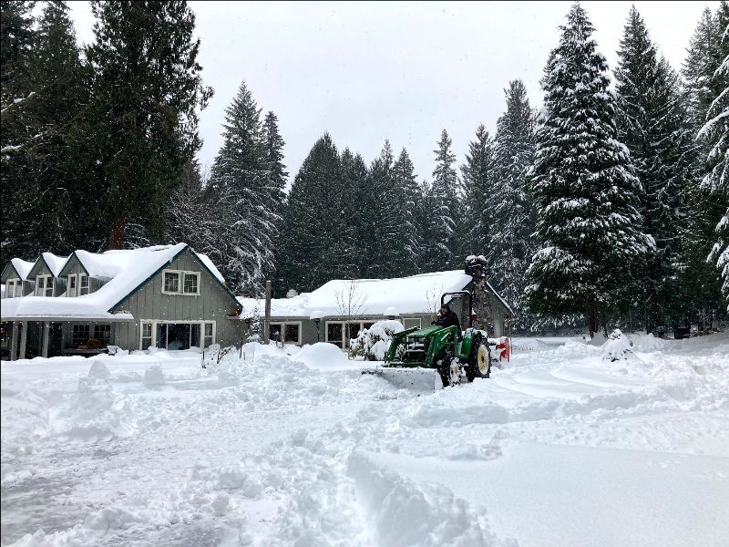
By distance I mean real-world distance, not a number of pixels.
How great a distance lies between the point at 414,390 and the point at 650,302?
24.5 meters

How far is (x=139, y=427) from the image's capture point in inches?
329

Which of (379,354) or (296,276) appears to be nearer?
(379,354)

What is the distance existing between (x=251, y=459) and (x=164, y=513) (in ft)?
5.30

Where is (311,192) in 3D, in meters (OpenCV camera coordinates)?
(-5.35, -8.10, 51.12)

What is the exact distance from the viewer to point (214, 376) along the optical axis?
531 inches

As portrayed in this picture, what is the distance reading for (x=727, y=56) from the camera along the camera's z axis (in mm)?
21984

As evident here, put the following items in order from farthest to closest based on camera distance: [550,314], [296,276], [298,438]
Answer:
1. [296,276]
2. [550,314]
3. [298,438]

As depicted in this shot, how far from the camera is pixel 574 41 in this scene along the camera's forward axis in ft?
90.0

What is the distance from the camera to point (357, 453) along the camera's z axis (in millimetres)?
5465

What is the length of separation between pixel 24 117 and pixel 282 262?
985 inches

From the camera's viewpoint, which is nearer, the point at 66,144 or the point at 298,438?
the point at 298,438

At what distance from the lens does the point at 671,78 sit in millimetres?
45750

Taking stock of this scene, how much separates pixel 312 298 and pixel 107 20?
20134mm

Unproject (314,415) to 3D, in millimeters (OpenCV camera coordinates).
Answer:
(-890, 2540, 9125)

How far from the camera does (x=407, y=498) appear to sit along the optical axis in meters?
3.86

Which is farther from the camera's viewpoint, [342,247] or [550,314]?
[342,247]

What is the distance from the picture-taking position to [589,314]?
85.0 feet

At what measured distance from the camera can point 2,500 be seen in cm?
137

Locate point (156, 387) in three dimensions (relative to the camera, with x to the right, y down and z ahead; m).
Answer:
(-4.88, 2.68, 11.92)

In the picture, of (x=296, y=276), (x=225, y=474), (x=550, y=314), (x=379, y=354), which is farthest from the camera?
(x=296, y=276)

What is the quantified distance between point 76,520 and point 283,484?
1858 mm

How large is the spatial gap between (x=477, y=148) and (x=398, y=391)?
45.7 meters
